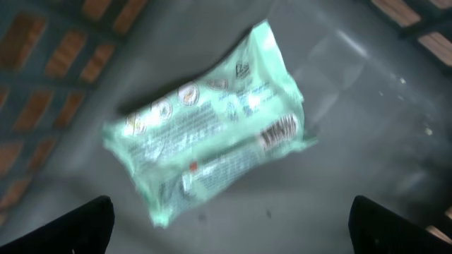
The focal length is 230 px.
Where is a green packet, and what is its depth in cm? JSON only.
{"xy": [223, 125], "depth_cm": 14.1}
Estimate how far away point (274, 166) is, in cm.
16.8
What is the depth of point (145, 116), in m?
0.14
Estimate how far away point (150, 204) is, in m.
0.15
